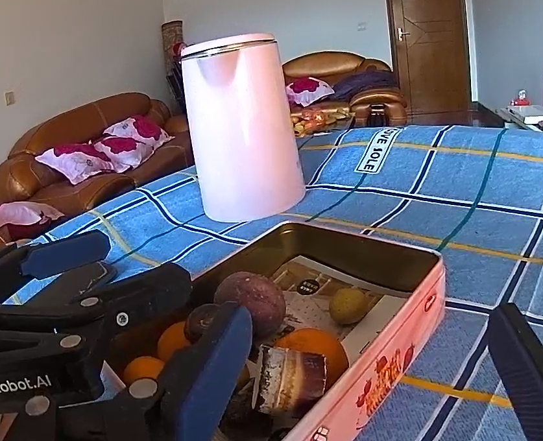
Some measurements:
Given the point at column 136, row 403 and the tray @ column 363, row 399, return the one farther from the camera. the tray @ column 363, row 399
depth of the point at column 380, row 117
Give it in cm. Round it. Spell it out. three hundred nineteen centimetres
What's the z-distance of the point at column 250, row 5 from the camera? Give it in cm. Round it. Spell it out. three hundred ninety-seven centimetres
Give me the range from the camera to the point at column 356, row 432. Give it in cm. Round it. Spell it out. nineteen centimetres
